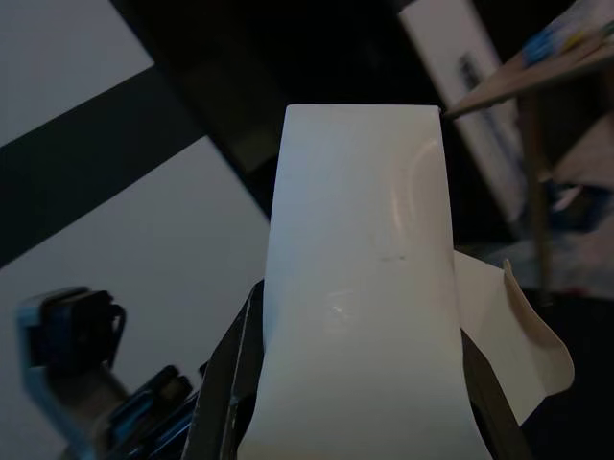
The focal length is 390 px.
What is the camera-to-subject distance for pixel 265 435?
6.2 centimetres

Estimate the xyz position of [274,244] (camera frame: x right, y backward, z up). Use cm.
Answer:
(-0.6, -7.5, -0.4)

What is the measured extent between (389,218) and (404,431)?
3.6 centimetres

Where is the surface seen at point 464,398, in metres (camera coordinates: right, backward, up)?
(0.026, -0.064, -0.029)

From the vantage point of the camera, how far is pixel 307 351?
0.217ft

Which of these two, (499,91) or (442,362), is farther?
(499,91)

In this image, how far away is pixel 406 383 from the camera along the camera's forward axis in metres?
0.064

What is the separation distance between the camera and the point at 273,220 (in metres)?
0.077

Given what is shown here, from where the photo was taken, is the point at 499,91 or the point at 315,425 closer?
the point at 315,425

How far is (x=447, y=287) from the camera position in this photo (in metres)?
0.071

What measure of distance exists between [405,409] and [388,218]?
3.3cm

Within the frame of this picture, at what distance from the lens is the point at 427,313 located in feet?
0.223

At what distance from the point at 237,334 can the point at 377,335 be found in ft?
0.088

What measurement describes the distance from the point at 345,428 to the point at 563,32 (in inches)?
44.78

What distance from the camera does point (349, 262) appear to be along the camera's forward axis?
71mm

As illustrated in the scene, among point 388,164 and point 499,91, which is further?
point 499,91

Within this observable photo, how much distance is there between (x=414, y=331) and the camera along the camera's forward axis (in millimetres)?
67

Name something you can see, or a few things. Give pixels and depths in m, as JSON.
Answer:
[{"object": "pale blue-white flat box", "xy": [360, 288], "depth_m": 0.069}]
